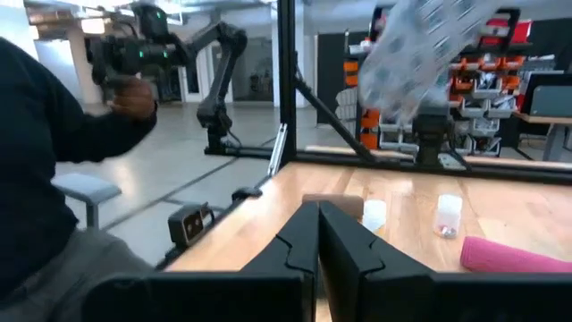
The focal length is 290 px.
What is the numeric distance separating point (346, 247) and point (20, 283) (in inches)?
20.41

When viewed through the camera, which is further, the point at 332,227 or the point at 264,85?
the point at 264,85

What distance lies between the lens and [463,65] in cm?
192.9

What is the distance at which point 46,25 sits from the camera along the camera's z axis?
4.533 metres

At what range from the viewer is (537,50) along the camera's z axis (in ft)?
11.137

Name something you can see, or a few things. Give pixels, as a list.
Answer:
- dark sleeve [54,134]

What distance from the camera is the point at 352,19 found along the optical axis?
4.377 metres

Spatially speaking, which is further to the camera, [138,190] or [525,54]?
[138,190]

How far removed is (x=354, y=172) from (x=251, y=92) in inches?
181.00

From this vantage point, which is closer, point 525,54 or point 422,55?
point 422,55

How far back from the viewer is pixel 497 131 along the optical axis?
6.548 feet

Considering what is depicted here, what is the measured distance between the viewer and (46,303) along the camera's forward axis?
0.402m

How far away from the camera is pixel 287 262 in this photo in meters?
0.062

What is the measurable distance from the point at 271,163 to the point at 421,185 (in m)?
0.361

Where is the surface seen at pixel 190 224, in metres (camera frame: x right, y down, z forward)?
(-0.143, 0.092, 0.432)

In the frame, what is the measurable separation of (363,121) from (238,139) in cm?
195.7

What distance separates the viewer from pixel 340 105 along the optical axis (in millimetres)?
2769

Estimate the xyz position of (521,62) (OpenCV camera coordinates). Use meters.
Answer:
(1.497, -0.637, 1.837)
